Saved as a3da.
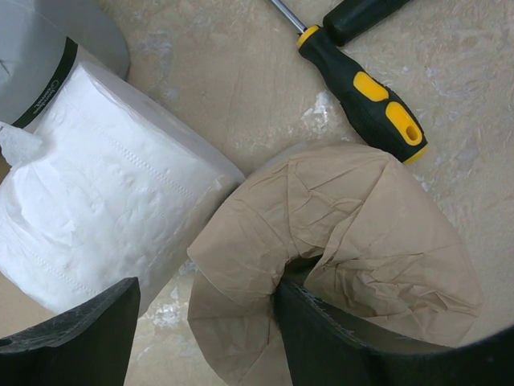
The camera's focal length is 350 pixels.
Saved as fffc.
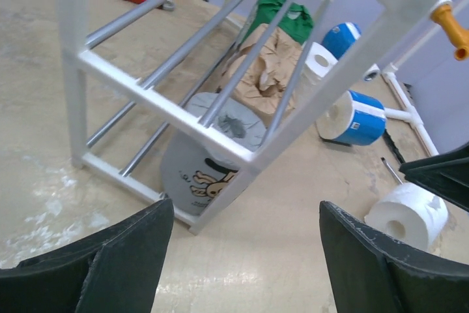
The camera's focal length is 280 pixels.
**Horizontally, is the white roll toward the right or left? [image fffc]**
right

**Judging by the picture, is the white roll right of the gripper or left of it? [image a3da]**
left

